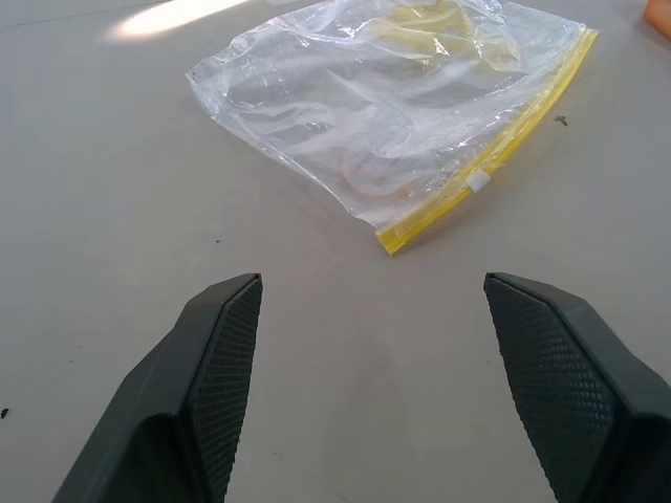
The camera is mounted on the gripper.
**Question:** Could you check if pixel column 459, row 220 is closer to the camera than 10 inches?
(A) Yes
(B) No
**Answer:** A

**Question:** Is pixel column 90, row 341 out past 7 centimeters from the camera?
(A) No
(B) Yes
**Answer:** B

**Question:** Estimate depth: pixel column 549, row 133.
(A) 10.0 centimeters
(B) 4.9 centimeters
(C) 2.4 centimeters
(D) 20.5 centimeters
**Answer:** D

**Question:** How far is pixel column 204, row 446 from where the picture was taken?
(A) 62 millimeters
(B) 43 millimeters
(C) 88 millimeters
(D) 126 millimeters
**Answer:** A

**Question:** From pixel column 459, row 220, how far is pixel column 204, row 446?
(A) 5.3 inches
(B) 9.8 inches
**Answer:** A

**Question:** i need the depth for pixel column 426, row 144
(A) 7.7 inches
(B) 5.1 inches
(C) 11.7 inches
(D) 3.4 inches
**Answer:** A

